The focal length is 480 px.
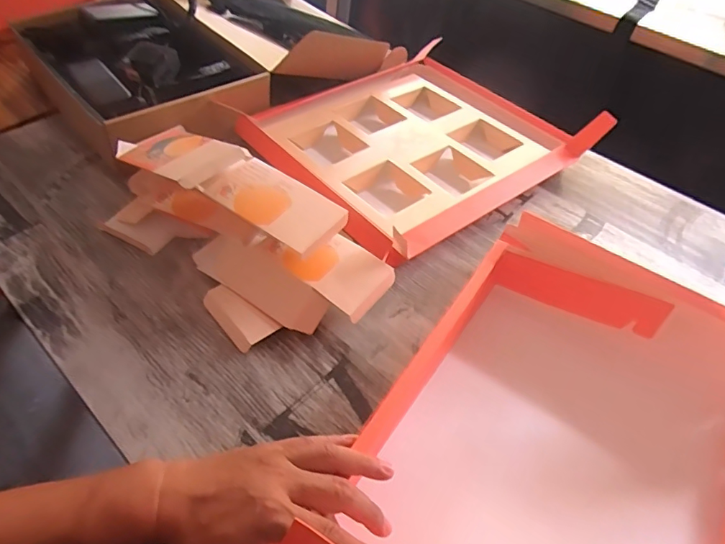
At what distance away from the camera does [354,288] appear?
0.511 m

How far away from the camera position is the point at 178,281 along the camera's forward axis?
0.540 m

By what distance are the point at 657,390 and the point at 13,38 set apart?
41.77 inches

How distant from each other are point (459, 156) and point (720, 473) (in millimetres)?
482

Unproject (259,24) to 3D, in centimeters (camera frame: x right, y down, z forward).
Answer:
(-19.3, -46.0, 88.5)

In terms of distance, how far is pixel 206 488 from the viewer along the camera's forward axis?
32.9 centimetres

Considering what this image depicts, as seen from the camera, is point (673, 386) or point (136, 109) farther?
point (136, 109)

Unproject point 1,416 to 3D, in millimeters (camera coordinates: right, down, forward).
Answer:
(-903, 362, 1127)

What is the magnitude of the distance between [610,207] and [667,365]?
28.5 cm

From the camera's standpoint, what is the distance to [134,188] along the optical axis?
1.904 feet

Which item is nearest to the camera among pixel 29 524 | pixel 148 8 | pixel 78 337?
pixel 29 524

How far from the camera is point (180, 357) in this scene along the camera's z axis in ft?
1.560

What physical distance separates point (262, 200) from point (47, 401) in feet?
3.402

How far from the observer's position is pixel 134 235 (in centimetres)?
57.3

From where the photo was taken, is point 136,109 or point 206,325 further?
point 136,109

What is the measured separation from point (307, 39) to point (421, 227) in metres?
0.348

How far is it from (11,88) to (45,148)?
22.8 cm

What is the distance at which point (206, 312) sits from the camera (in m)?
0.512

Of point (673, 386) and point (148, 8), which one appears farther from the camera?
point (148, 8)

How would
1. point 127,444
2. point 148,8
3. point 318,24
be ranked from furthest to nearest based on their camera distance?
point 318,24 > point 148,8 > point 127,444

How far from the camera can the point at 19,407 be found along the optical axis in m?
1.133

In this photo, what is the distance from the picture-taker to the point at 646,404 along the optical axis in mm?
532

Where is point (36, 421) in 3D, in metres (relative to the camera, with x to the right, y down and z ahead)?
(-0.821, 0.376, 1.142)
